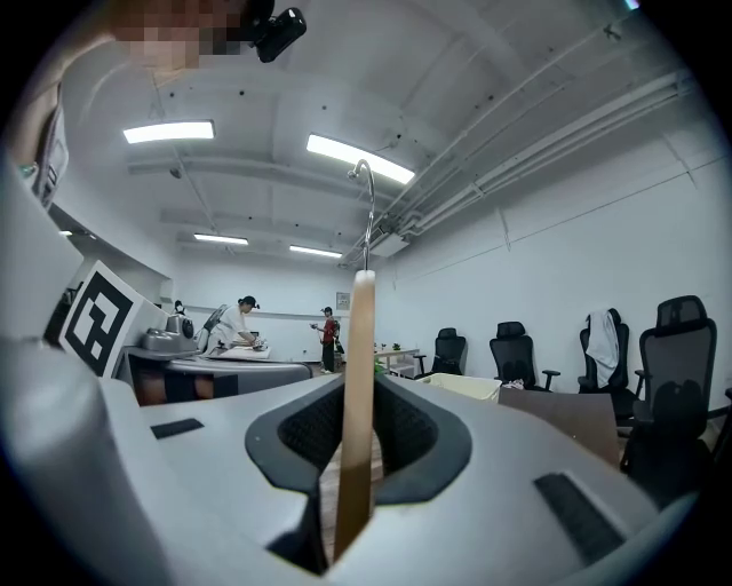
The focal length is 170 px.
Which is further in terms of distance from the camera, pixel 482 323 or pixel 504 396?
pixel 482 323

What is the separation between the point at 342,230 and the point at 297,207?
3.925 feet

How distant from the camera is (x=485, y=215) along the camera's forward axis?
2.166 m

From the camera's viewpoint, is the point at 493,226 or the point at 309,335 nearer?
the point at 493,226

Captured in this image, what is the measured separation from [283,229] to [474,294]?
160.85 inches

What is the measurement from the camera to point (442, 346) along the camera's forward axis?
2519 millimetres

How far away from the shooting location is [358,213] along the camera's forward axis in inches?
134.55

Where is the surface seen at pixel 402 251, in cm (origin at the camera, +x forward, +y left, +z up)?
(407.1, -84.8, 93.7)

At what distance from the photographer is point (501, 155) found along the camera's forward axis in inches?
67.27

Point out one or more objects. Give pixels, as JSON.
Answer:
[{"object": "hook", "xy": [371, 191]}, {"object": "hanger", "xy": [360, 378]}]

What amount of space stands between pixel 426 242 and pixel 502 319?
2.069 m

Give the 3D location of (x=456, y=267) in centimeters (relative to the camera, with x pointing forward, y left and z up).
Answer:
(262.6, -147.1, 37.1)

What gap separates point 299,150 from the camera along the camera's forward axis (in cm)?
202.7

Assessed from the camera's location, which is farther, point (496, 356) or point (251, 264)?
point (251, 264)

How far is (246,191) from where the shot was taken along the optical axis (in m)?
2.561

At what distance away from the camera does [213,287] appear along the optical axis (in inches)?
146.27

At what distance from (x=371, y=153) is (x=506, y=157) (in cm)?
204.2

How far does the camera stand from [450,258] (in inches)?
109.01
